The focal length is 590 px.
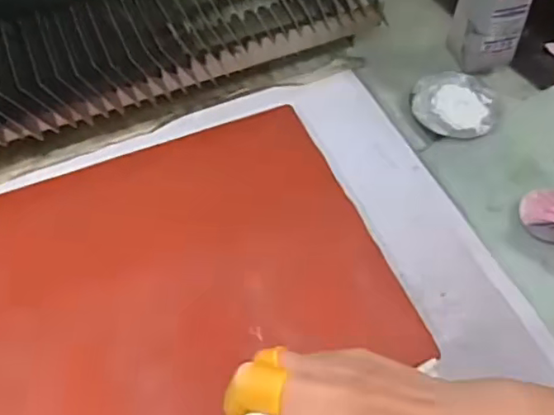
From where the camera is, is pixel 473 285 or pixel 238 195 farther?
pixel 238 195

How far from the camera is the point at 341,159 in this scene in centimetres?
51.7

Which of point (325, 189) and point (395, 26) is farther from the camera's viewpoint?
point (395, 26)

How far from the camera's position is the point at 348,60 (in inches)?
23.33

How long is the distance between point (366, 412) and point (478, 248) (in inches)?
10.11

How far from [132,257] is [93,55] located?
18.8 cm

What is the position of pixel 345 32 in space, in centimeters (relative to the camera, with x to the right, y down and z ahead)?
(6.7, -17.0, 56.9)

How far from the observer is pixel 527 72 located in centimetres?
60.1

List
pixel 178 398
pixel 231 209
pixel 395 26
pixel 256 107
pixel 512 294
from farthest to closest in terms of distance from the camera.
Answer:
pixel 395 26 > pixel 256 107 > pixel 231 209 > pixel 512 294 > pixel 178 398

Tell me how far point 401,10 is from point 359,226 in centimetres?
31.0

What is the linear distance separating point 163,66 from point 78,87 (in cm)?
7.5

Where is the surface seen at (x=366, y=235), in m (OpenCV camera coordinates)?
(0.073, 0.022, 0.472)

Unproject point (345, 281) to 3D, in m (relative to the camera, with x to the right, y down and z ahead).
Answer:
(0.053, 0.056, 0.448)

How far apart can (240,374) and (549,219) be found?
1.044 ft

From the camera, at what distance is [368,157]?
52.0 centimetres

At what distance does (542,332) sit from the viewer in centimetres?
42.5

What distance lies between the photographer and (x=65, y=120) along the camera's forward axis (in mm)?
508

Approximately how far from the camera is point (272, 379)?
0.268 m

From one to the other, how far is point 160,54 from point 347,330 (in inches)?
11.56

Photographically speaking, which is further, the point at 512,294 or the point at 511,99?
the point at 511,99

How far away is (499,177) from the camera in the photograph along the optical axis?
1.692 feet

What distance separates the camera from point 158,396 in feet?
1.269

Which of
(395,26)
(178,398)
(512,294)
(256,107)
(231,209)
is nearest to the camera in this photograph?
(178,398)
